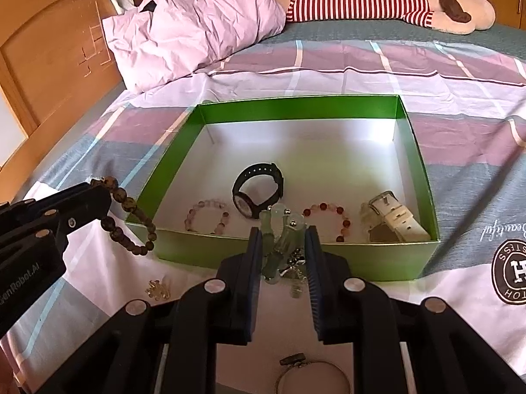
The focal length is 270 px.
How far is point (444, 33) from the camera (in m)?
0.700
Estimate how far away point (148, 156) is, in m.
0.418
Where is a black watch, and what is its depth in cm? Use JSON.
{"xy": [245, 205], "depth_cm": 28.1}
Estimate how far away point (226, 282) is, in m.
0.083
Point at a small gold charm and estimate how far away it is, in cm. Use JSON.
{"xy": [158, 290], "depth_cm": 23.8}
